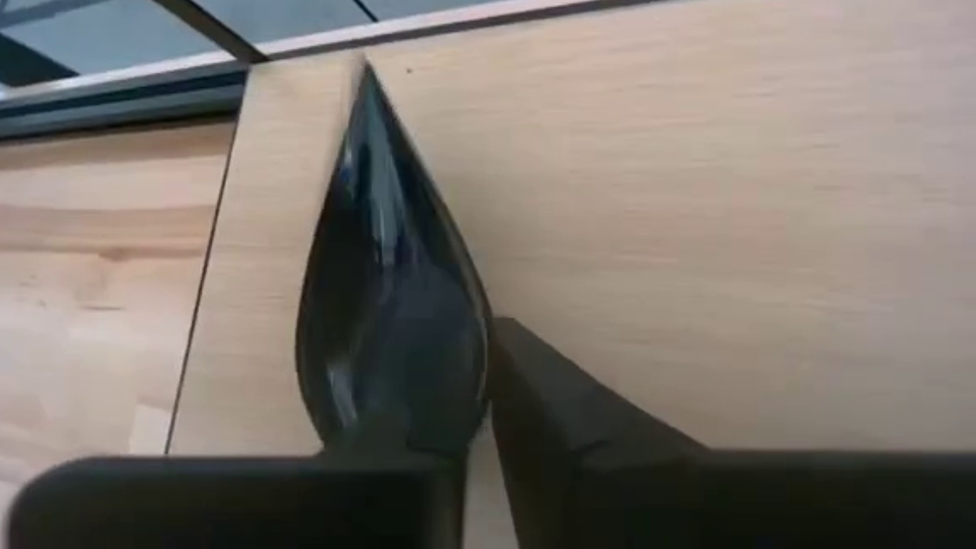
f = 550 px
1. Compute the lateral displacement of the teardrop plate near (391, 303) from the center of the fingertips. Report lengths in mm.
20 millimetres left
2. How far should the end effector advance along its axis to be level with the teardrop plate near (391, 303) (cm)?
1.9 centimetres
